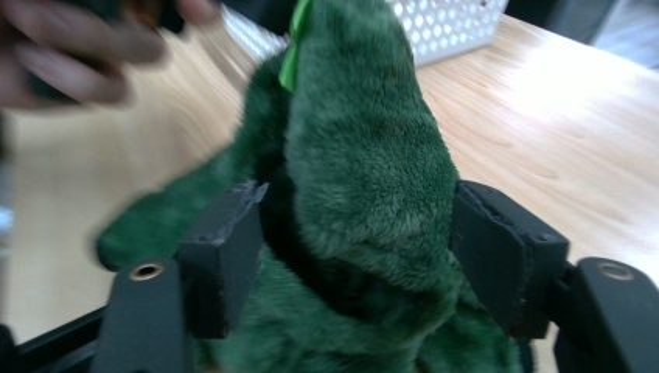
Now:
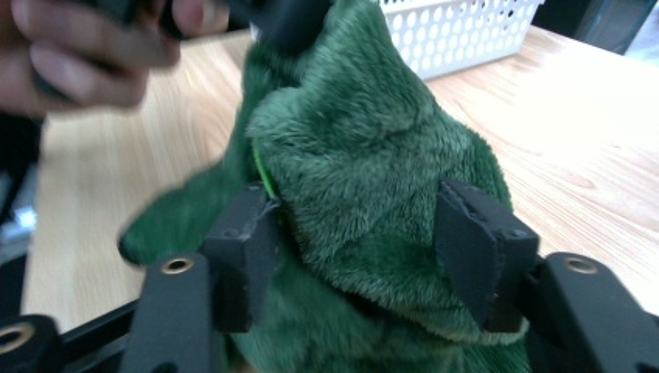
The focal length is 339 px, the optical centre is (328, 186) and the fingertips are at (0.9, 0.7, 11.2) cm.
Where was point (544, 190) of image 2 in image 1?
[512, 181]
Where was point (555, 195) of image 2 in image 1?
[522, 185]
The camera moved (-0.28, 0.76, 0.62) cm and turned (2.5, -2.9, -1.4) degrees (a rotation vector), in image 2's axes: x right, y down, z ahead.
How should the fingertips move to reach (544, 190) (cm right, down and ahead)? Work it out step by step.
Match in image 1: (512, 181)
Lens distortion: small
With the camera's turn undone = (512, 181) rotated by (-2.5, 2.9, 1.4) degrees = (535, 201)
Parallax in y = 201 - 190 = 11 px
Pixels from centre = 201 - 186 = 15 px
Depth = (focal length * move down - pixels from centre * move ahead) / parallax = (339 * 0.76 - 15 * 0.62) / 11 = (257.64 - 9.3) / 11 = 248.34 / 11 = 22.6 cm
Right of the camera = (x - centre x) * depth / focal length = (544 - 328) * 22.6 / 339 = 14.4 cm
Down from the camera = (y - centre y) * depth / focal length = (190 - 186) * 22.6 / 339 = 0.3 cm
Offset = (right, down, depth) - fingertips = (14.4, 0.3, 22.6) - (0.9, 0.7, 11.2) = (13.5, -0.4, 11.4) cm
Between the fingers? no
